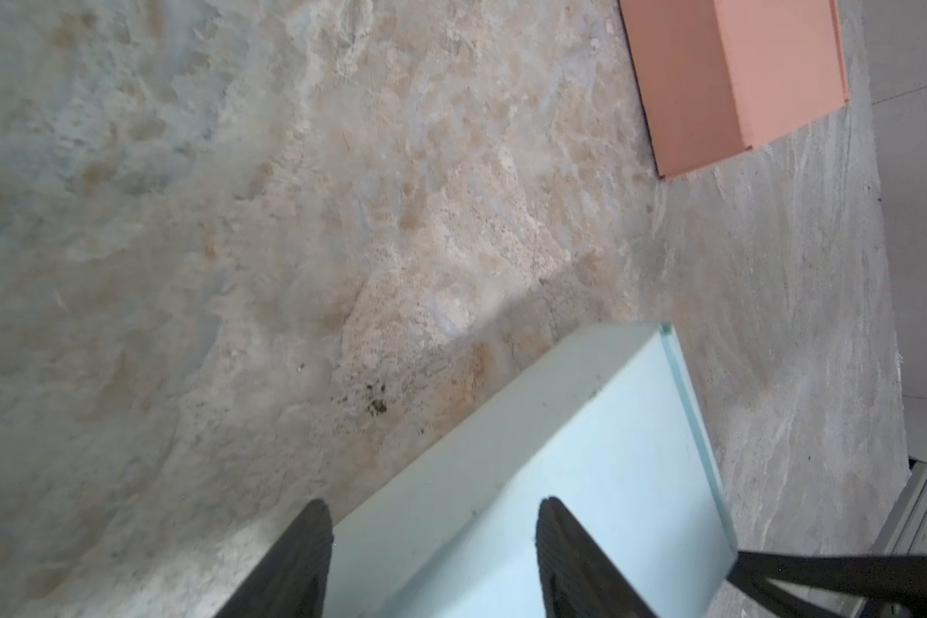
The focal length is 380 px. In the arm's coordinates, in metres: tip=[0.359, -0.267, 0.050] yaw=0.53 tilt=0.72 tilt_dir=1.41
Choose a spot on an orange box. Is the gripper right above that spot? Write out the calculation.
Orange box: at (727, 3)
Spot straight below the gripper: (369, 466)
Gap right in the picture: about 0.147 m
Gap up in the picture: about 0.178 m
Picture right, in the arm's axes = (cos(yaw), sin(yaw)) = (cos(0.53), sin(0.53)) = (0.863, 0.506)
Picture up, in the arm's axes = (-sin(yaw), cos(yaw)) = (-0.506, 0.863)
Move = gap right * picture right + gap up * picture up = 0.147 * (0.863, 0.506) + 0.178 * (-0.506, 0.863) = (0.037, 0.228) m
New position = tip + move = (0.359, -0.267) + (0.037, 0.228) = (0.396, -0.039) m
Length of the move = sqrt(0.037^2 + 0.228^2) = 0.231 m
Lined up (within 0.02 m)? 0.231 >= 0.02, so no
